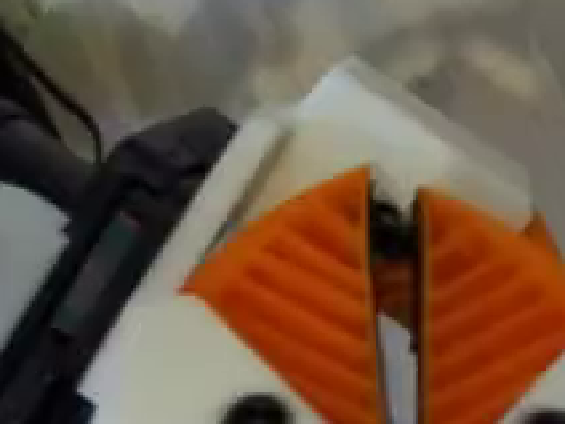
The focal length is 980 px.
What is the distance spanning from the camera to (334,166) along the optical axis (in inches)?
7.76

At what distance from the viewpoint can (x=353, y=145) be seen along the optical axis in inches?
7.71

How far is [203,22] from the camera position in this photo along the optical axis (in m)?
0.394

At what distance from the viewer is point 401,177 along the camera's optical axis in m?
0.195

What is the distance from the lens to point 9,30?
1.367 ft

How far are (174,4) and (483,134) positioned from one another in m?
0.134

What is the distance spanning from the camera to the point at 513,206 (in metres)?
0.206

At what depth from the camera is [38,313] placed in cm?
20.8

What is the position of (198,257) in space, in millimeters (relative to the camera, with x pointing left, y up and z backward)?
(16, -9, -196)

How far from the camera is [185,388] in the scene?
0.129m

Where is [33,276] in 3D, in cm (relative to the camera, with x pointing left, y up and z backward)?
(5.1, -1.3, -20.8)

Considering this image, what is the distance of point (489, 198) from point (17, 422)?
110mm

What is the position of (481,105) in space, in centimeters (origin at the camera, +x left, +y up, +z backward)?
(-7.7, 4.1, -37.1)

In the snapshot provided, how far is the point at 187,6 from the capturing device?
394mm

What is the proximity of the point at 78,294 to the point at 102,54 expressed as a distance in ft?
0.717
